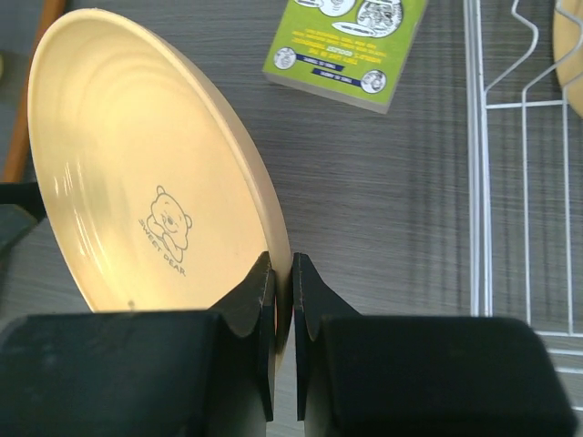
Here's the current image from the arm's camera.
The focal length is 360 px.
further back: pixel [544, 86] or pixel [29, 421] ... pixel [544, 86]
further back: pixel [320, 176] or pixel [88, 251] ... pixel [320, 176]
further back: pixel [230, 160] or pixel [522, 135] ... pixel [522, 135]
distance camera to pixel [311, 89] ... 35.7 centimeters
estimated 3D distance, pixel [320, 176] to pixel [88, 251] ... 21.5 centimeters
